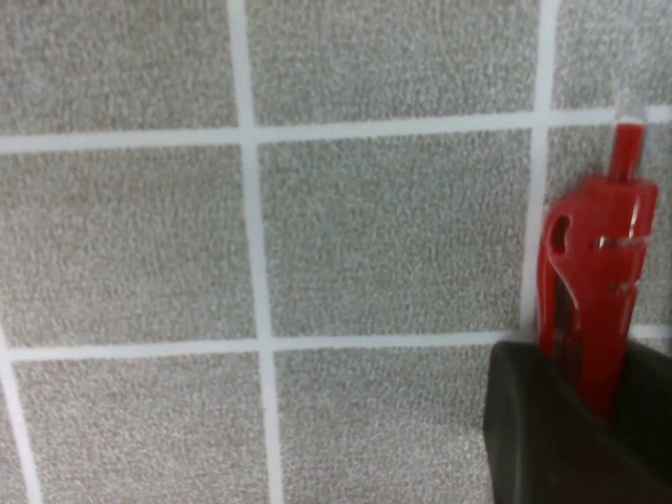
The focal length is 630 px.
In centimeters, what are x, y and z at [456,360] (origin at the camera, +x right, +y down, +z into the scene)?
(2.3, 1.8, 11.5)

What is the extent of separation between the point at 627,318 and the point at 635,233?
0.015 m

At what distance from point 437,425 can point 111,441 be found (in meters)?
0.061

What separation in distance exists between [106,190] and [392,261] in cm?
5.0

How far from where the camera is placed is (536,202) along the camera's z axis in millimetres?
107

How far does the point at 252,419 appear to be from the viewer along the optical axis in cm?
12.0

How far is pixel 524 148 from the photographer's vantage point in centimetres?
10.4

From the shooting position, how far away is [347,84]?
10.1cm

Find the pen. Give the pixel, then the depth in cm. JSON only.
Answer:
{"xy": [593, 273], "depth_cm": 10.2}

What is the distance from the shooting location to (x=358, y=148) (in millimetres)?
104

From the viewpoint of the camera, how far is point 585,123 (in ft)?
0.339

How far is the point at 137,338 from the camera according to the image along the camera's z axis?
11.5 cm

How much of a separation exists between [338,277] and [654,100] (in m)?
0.058

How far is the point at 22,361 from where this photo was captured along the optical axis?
0.380 feet

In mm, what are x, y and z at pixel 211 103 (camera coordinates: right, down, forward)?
(-19, -25, 102)
